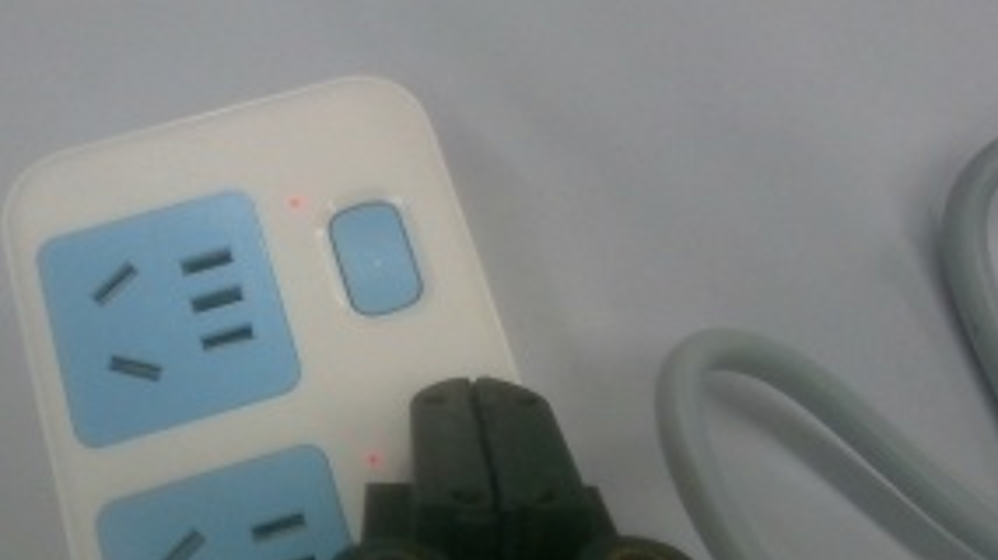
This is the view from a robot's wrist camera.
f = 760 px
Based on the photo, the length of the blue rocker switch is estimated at 0.018 m.
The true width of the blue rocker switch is 0.011 m.
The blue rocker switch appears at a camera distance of 0.118 m.
